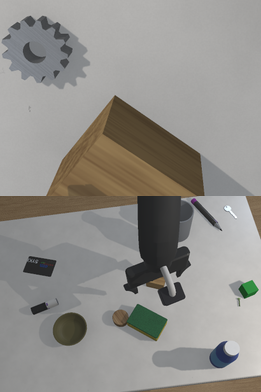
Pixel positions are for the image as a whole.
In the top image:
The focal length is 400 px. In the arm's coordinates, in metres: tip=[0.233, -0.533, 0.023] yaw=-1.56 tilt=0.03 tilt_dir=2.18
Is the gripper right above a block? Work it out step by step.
Block: pixel (127, 174)
Spot straight below the gripper: (160, 94)
Error right in the image ≈ -0.010 m
Error up in the image ≈ -0.017 m
Image right, in the arm's axes = (cos(yaw), sin(yaw)) = (cos(-1.56), sin(-1.56)) = (0.011, -1.000)
Image up, in the arm's axes = (-sin(yaw), cos(yaw)) = (1.000, 0.011)
Move = error right × image right + error up × image up = -0.010 × (0.011, -1.000) + (-0.017) × (1.000, 0.011) = (-0.017, 0.010) m
New position = tip + move = (0.233, -0.533) + (-0.017, 0.010) = (0.216, -0.523) m
Length of the move = √((-0.017)² + 0.010²) = 0.01972 m
Lined up (within 0.02 m)? 0.01972 < 0.02, so yes
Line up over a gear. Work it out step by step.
Gear: pixel (27, 57)
Spot straight below the gripper: (160, 94)
Error right in the image ≈ -0.052 m
Error up in the image ≈ 0.018 m
Image right, in the arm's axes = (cos(yaw), sin(yaw)) = (cos(-1.56), sin(-1.56)) = (0.011, -1.000)
Image up, in the arm's axes = (-sin(yaw), cos(yaw)) = (1.000, 0.011)
Move = error right × image right + error up × image up = -0.052 × (0.011, -1.000) + 0.018 × (1.000, 0.011) = (0.017, 0.052) m
New position = tip + move = (0.233, -0.533) + (0.017, 0.052) = (0.250, -0.481) m
Length of the move = √(0.017² + 0.052²) = 0.055 m
Lined up before moving (within 0.02 m)? 0.055 ≥ 0.02, so no
